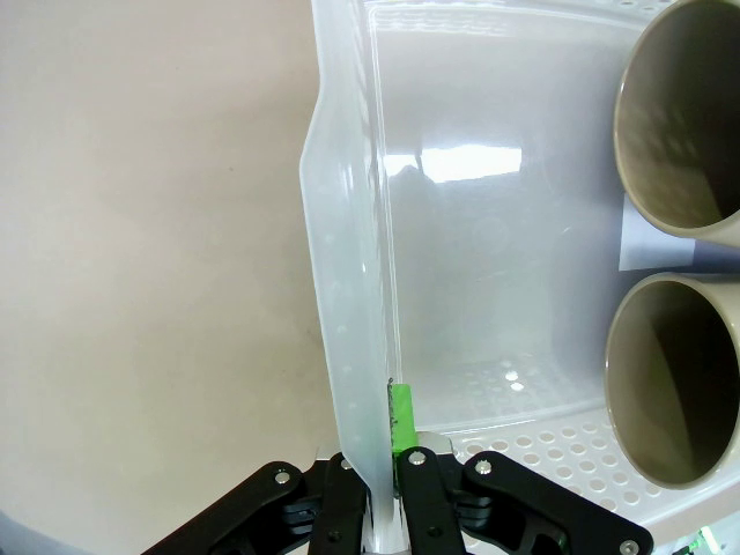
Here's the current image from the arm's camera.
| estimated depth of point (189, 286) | 7.2 inches |
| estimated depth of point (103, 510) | 9.7 inches |
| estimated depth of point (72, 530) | 10.4 inches |
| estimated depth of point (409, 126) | 6.0 inches |
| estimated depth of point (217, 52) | 5.9 inches |
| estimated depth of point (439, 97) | 5.8 inches |
